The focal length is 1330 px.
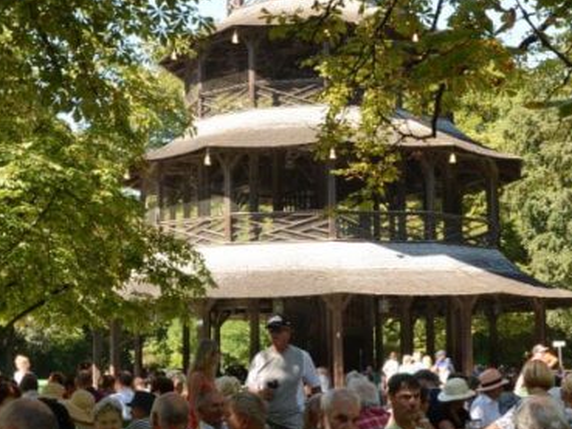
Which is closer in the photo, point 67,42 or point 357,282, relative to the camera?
point 67,42

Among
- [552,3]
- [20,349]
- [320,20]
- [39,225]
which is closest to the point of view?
[552,3]

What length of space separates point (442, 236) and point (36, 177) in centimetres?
1500

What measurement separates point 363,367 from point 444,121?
7.01m

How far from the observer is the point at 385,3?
39.9 ft

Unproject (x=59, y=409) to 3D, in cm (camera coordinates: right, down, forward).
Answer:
(-106, 91, 638)

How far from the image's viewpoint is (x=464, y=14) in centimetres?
915

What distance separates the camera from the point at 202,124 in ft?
113

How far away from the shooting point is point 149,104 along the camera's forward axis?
75.9ft

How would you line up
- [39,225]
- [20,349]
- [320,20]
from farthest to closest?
1. [20,349]
2. [39,225]
3. [320,20]

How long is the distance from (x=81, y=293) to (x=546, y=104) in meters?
15.0

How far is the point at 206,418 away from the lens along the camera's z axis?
36.5ft

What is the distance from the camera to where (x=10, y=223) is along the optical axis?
2142 cm

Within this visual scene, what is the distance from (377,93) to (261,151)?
1912cm

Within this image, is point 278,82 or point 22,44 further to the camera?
point 278,82

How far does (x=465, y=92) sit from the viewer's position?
11.9 meters

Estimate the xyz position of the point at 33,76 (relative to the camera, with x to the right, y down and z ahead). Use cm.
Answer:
(-190, -104, 1010)

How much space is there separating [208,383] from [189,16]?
10.7ft

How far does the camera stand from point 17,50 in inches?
403

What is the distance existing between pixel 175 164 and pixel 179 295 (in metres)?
10.8

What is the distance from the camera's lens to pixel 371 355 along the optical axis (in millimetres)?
36466

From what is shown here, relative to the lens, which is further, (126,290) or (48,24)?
(126,290)

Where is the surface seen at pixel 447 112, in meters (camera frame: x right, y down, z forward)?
(1.77, -1.13, 14.57)
